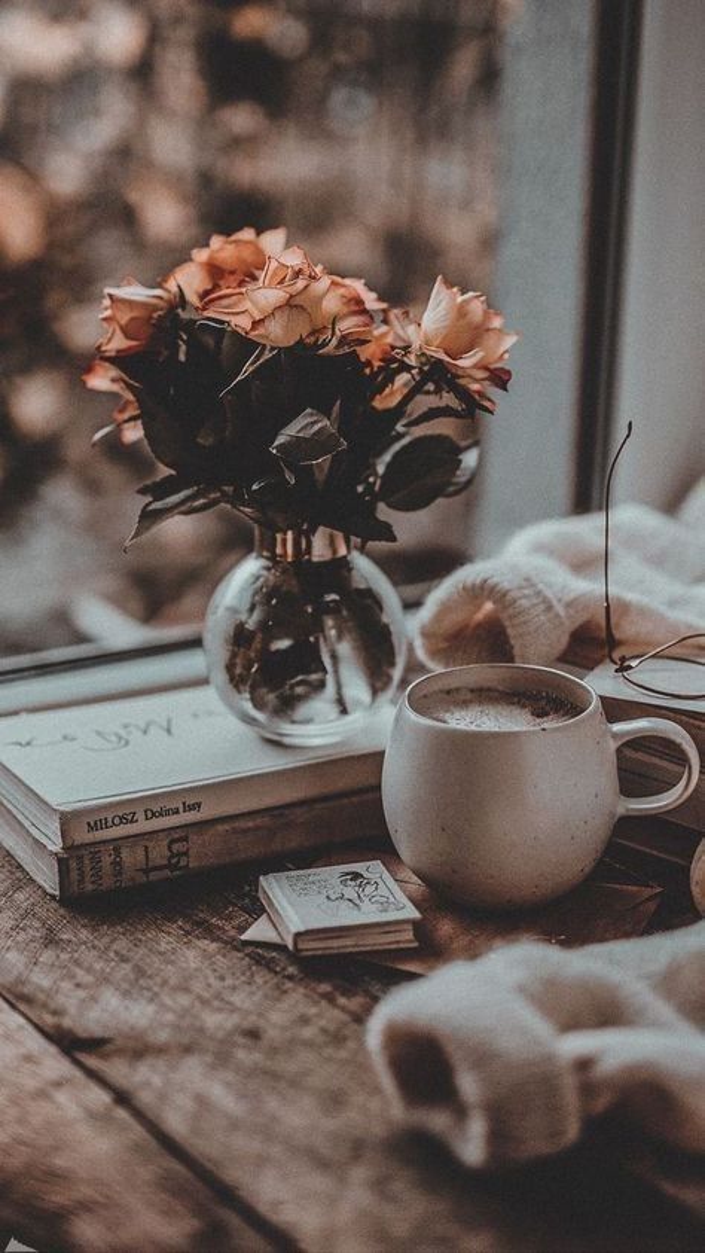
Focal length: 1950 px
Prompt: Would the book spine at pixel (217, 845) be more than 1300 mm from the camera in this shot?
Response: no

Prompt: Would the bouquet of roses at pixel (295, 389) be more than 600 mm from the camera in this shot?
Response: yes

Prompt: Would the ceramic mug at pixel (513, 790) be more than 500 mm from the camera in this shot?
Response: yes

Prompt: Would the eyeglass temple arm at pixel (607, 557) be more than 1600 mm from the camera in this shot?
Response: no

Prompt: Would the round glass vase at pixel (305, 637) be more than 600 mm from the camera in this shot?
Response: yes

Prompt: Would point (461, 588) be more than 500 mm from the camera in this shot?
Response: yes

